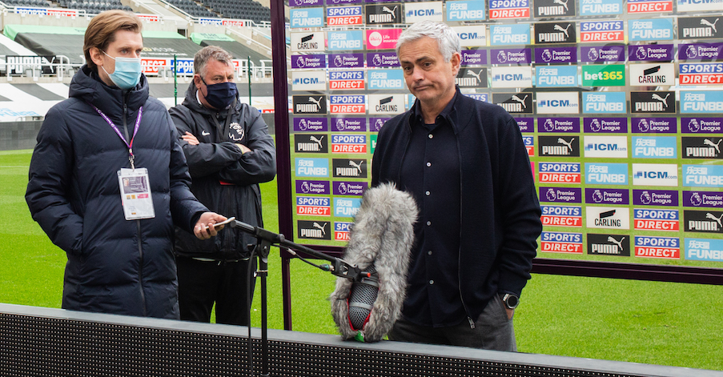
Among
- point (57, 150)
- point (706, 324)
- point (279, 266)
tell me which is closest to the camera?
point (57, 150)

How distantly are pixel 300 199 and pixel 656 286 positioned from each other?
3.23 m

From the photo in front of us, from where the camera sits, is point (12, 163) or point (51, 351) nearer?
point (51, 351)

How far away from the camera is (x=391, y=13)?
151 inches

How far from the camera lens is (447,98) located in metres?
2.36

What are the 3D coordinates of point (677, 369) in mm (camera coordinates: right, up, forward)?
(688, -394, 1745)

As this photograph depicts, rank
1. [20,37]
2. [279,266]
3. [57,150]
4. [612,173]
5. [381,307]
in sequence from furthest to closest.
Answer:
[20,37] > [279,266] > [612,173] > [57,150] > [381,307]

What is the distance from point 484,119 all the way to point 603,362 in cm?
81

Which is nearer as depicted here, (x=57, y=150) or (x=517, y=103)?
(x=57, y=150)

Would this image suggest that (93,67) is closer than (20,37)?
Yes

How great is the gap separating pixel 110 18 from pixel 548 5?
1843mm

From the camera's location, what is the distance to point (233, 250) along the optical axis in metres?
3.64

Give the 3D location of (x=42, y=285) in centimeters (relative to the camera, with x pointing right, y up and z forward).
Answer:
(-265, -81, 666)

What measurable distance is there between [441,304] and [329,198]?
181 centimetres

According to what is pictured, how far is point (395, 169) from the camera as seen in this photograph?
2435mm

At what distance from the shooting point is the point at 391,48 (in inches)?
151

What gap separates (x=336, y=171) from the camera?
4.03 m

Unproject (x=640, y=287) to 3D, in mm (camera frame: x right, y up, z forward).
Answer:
(2094, -744, 6020)

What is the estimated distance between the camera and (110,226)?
2.69 m

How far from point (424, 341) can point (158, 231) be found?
1.03 m

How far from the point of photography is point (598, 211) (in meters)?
3.51

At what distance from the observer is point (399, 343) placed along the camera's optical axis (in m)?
2.05

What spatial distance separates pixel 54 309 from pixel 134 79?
32.8 inches
